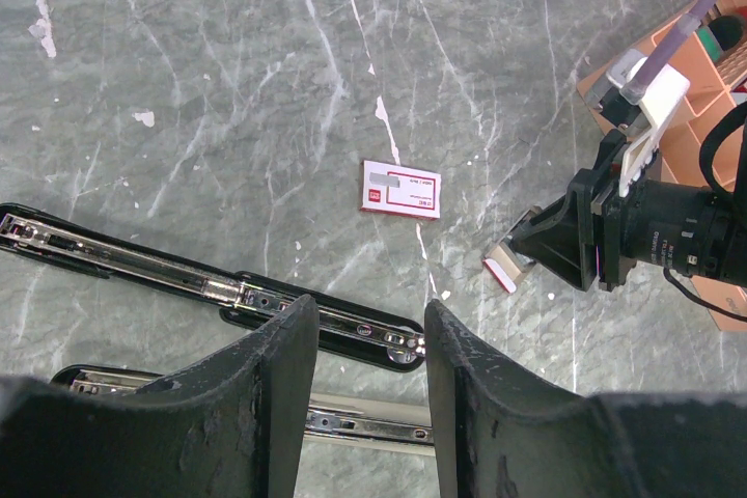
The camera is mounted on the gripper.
> the box at (400, 189), width
Give it in centimetres. Leave out the unit.
3.9
> Please estimate the real-world length of the box at (400, 189), taking its longest visible dimension. Give it in centimetres. Leave out the unit.
6.4
